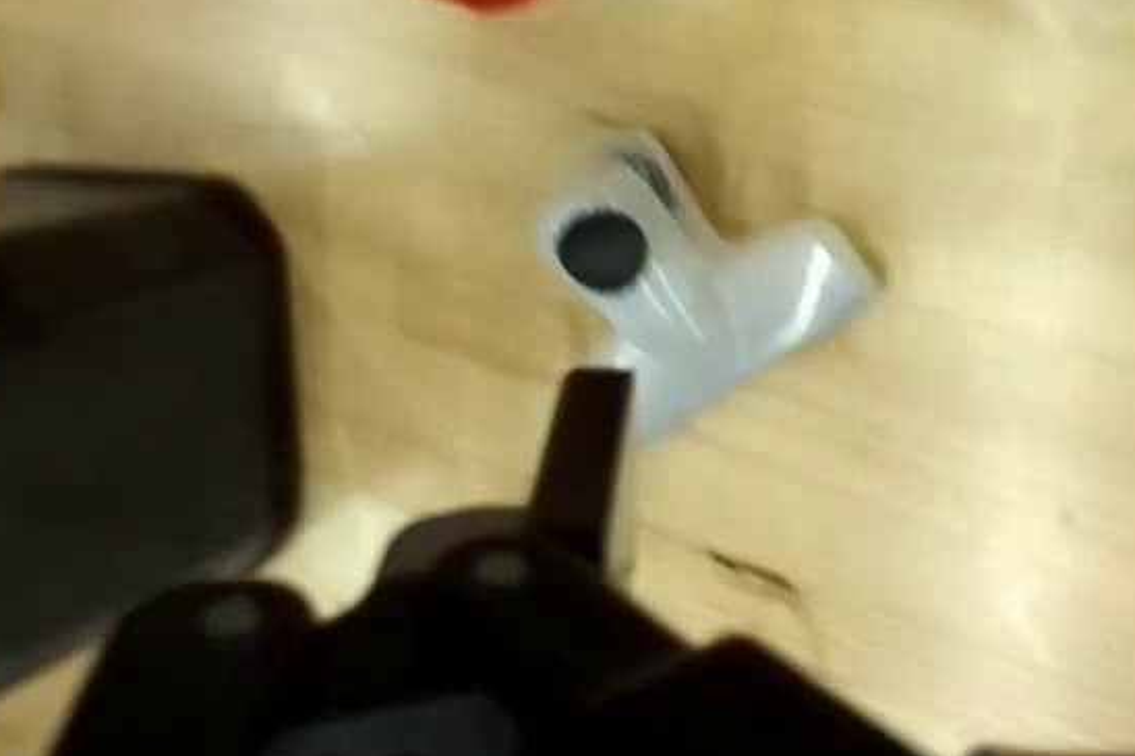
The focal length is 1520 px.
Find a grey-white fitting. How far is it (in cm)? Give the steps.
Pixel: (717, 295)
Endpoints: (616, 133), (763, 372)
Size in the image = sqrt((763 - 616)**2 + (372 - 133)**2) = 281 px
Real size ~ 7.4 cm
Distance = focal length * real size / size in the image = 1520 * 7.4 / 281 = 40.0 cm
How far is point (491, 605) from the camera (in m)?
0.11
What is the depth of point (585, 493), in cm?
12.9
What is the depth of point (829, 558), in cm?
41.0
